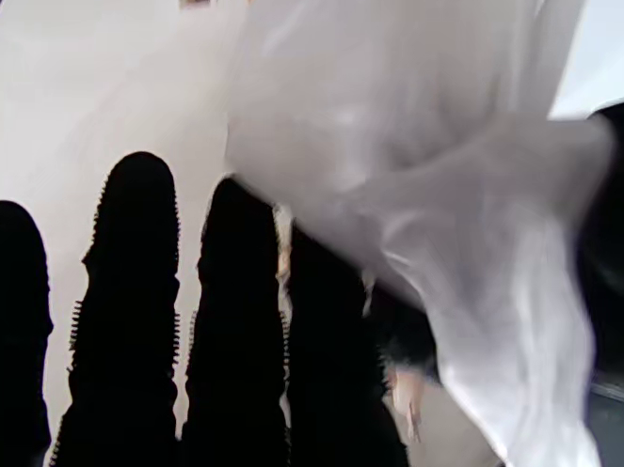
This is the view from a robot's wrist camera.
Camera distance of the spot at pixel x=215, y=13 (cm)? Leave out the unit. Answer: 67.2
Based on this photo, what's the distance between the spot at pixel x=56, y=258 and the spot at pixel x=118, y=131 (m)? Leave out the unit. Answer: 0.177
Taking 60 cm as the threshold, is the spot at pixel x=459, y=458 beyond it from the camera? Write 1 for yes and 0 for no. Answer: 1
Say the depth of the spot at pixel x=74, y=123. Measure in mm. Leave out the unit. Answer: 582
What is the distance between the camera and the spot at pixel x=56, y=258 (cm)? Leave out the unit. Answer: 58.9
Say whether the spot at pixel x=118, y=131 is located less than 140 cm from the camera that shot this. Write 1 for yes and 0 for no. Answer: 1
